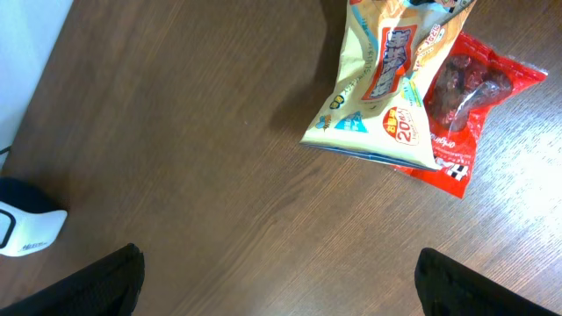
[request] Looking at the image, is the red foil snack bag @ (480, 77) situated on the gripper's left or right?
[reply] right
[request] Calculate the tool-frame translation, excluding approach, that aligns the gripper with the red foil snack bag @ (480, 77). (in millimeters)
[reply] 200 right and 26 up
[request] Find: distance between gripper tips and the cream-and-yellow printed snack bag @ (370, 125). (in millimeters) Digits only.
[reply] 209
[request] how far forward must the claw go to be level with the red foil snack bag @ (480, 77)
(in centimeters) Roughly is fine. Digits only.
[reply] 22
